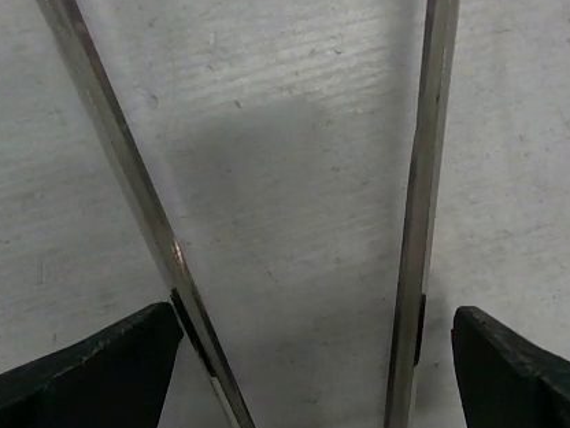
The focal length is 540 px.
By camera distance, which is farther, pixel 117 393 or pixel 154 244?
pixel 154 244

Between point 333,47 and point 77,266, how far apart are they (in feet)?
0.299

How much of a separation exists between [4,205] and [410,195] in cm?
11.0

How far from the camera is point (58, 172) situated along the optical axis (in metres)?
0.148

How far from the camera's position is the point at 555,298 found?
0.518 ft

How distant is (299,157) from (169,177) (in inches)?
1.40

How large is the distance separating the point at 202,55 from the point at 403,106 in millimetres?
55

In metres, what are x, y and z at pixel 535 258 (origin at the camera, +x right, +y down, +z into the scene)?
(0.075, 0.013, 0.156)

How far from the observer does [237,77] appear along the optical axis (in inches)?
5.73

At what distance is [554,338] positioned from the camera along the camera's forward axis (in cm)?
16.0

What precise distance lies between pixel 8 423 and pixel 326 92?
10.6 cm

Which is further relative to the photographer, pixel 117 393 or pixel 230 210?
pixel 230 210

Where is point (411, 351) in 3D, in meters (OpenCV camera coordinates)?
(0.039, 0.042, 0.159)

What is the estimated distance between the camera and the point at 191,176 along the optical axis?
0.149m

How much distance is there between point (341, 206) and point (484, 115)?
0.155 ft

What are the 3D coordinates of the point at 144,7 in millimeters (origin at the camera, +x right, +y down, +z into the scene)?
(-35, -52, 142)

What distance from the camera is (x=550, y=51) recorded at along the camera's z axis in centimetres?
14.7

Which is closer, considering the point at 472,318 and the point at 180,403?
the point at 472,318

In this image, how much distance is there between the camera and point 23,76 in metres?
0.144

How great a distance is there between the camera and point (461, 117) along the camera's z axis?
0.149m

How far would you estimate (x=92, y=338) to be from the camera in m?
0.119
